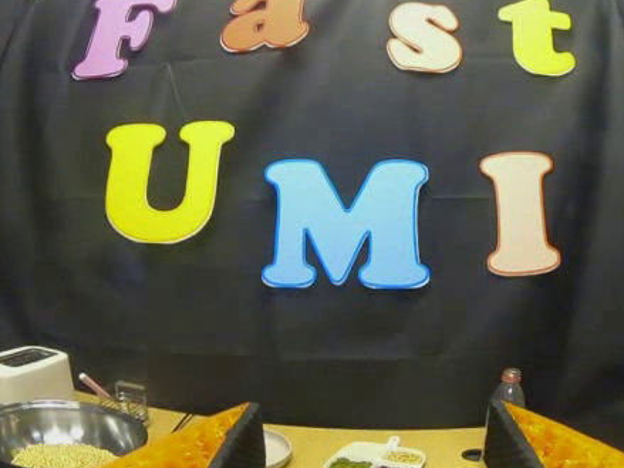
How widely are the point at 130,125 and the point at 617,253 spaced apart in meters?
1.205

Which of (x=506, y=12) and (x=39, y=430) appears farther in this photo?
(x=506, y=12)

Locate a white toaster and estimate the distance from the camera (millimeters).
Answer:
(20, 374), 647 millimeters

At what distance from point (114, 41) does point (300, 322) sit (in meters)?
0.990

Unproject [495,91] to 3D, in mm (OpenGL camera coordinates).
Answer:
(427, 384, -967)

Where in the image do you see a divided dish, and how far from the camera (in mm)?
[375, 465], 691 mm

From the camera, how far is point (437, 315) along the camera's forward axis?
0.926 metres

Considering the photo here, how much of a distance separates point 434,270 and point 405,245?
0.286 ft

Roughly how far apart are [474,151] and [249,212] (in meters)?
0.524

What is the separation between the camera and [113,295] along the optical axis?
1.002 meters

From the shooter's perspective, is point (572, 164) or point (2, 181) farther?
point (2, 181)

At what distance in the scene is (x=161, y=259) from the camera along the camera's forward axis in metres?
1.004

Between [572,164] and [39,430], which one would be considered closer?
[39,430]

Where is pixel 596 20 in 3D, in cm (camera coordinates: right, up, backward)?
(77.5, 68.4, -96.3)

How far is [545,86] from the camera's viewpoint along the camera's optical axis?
95.2 cm

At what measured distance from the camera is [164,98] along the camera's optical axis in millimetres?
1058

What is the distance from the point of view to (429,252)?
942 millimetres

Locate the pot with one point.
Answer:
(60, 435)

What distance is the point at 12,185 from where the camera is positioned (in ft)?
3.364

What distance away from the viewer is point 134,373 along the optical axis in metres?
0.977
